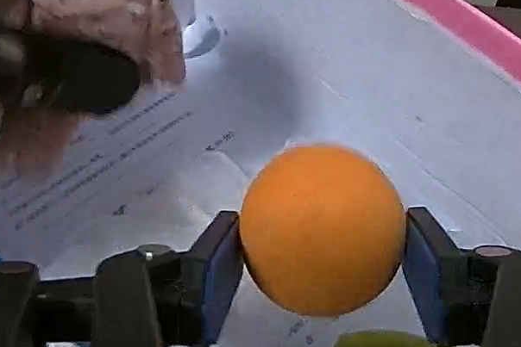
how wide would u say the orange ball is
Measure in mm. Format: JSON -> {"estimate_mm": 33}
